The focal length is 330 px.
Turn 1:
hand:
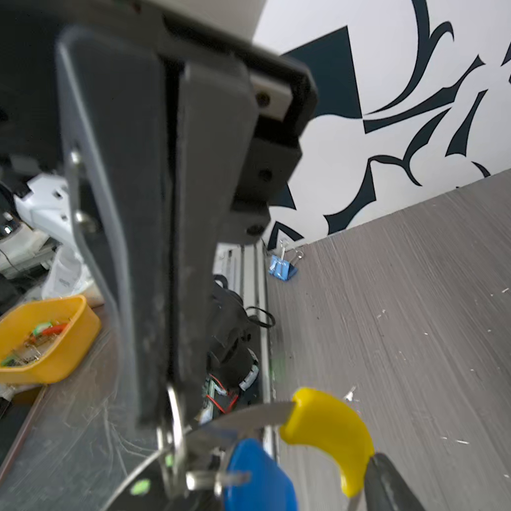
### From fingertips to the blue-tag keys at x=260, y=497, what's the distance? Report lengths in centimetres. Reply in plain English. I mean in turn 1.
Close to 1.1 centimeters.

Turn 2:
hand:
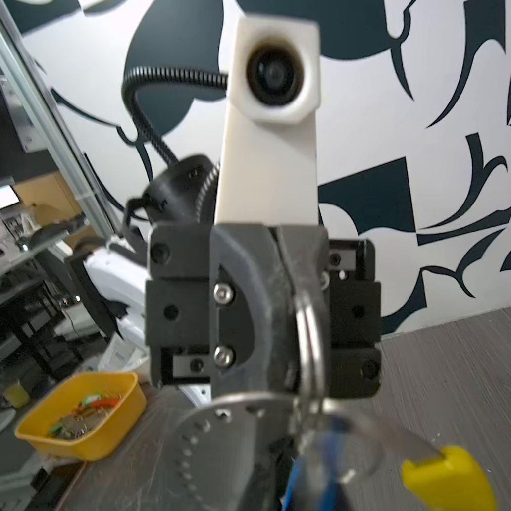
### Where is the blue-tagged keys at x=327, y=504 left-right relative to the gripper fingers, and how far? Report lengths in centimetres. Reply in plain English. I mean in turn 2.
For the blue-tagged keys at x=327, y=504: 0.8 centimeters to the right.

